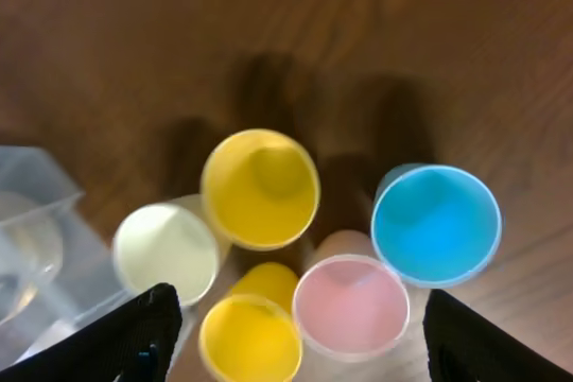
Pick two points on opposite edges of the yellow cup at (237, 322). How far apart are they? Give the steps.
Real span ≈ 6.6 cm
Edges: (203, 322), (293, 322)
Span in the image = 293 - 203 = 90 px
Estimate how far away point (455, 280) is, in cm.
21.1
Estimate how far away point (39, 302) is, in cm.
36.8
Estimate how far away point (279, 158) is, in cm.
29.8
